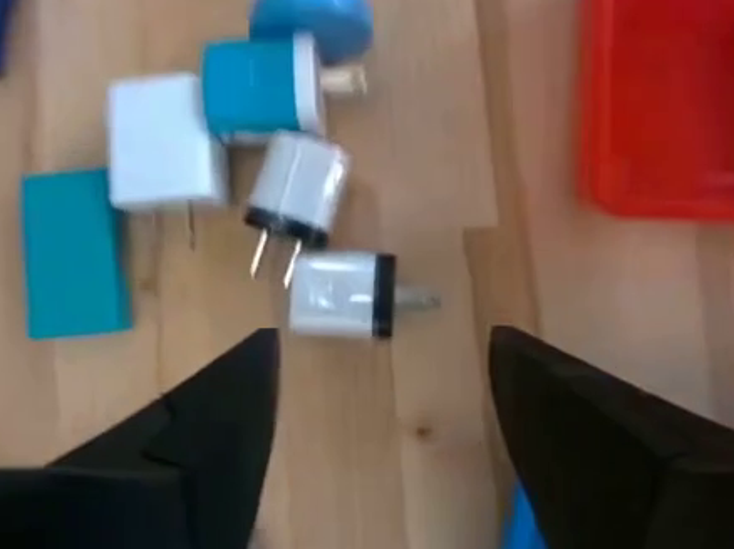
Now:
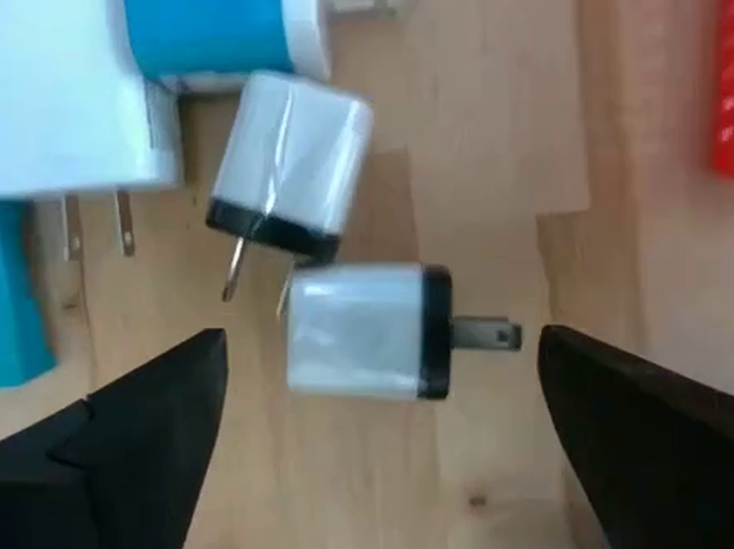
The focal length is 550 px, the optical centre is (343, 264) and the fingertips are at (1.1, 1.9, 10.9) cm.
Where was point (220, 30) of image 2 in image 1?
[257, 106]
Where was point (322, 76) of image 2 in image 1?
[320, 133]
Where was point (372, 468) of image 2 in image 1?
[346, 398]
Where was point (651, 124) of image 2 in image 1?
[536, 169]
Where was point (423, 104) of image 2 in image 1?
[386, 153]
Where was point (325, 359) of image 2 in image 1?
[314, 311]
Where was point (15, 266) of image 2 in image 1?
[118, 253]
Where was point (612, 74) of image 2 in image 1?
[510, 136]
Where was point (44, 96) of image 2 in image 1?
[151, 143]
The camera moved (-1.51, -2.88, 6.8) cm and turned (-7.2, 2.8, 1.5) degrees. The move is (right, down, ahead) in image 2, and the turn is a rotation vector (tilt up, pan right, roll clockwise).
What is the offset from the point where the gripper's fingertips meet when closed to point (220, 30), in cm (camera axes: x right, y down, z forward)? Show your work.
In image 1: (257, 106)
Lens distortion: small
Corrected for the turn = (257, 106) rotated by (7.2, -2.8, -1.5) degrees = (219, 29)
Parallax in x = 219 - 220 = -1 px, too small to triangulate
Depth ≈ 11.2 cm
Right of the camera = (x - centre x) * depth / focal length = (220 - 343) * 11.2 / 550 = -2.5 cm
Down from the camera = (y - centre y) * depth / focal length = (30 - 264) * 11.2 / 550 = -4.8 cm
From the fingertips = (right, down, depth) - fingertips = (-2.5, -4.8, 11.2) - (1.1, 1.9, 10.9) = (-3.6, -6.7, 0.3) cm
Would closing now pinch that exact spot? no
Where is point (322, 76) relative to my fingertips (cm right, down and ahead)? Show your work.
In image 1: (320, 133)
Lens distortion: small
Corrected for the turn = (320, 133) rotated by (7.2, -2.8, -1.5) degrees = (287, 58)
Parallax in x = 287 - 322 = -35 px
Pixels from centre = 287 - 343 = -56 px
Depth = (focal length * move right - pixels from centre * move ahead) / parallax = (550 * (-1.51) - (-56) * 6.8) / (-35) = (-830.5 - (-380.8)) / (-35) = -449.7 / (-35) = 12.8 cm
Right of the camera = (x - centre x) * depth / focal length = (322 - 343) * 12.8 / 550 = -0.5 cm
Down from the camera = (y - centre y) * depth / focal length = (76 - 264) * 12.8 / 550 = -4.4 cm
From the fingertips = (right, down, depth) - fingertips = (-0.5, -4.4, 12.8) - (1.1, 1.9, 10.9) = (-1.6, -6.3, 1.9) cm
Would closing now pinch that exact spot? no
